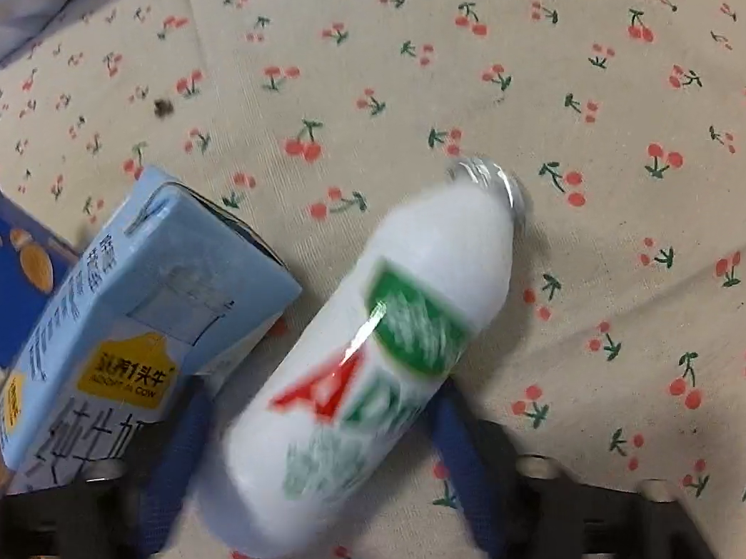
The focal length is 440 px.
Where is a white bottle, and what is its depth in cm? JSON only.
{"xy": [376, 355], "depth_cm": 9.0}
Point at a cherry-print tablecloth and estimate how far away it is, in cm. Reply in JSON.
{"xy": [640, 91], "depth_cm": 12.3}
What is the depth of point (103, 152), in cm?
18.2
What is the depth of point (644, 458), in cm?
9.8
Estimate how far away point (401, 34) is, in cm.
15.5
